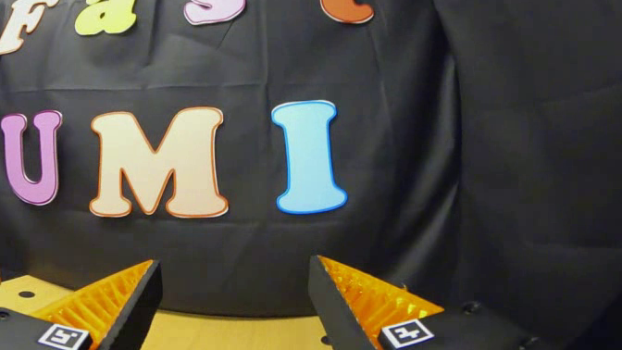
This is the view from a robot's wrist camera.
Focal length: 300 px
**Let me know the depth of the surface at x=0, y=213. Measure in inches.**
21.0 in

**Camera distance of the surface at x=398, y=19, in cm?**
78.6 cm

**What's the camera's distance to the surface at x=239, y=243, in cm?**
69.8 cm

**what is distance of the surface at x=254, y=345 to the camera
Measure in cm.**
59.8 cm

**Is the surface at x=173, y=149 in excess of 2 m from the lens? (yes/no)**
No

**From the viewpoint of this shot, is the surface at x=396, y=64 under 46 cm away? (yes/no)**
No

